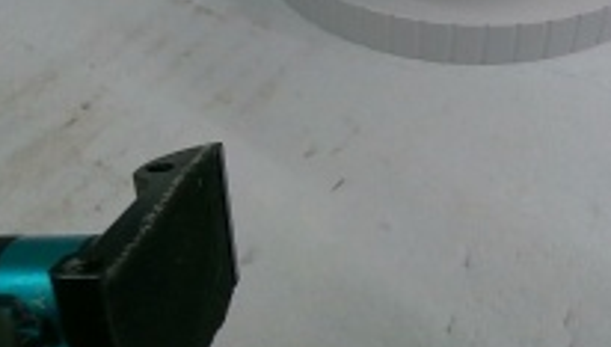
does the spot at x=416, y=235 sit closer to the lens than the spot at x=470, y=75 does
yes
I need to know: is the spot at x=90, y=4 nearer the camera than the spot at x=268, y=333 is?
no
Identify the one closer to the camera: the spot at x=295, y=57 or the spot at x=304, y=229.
the spot at x=304, y=229
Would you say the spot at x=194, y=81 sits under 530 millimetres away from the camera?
yes
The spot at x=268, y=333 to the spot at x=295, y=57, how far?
98 millimetres
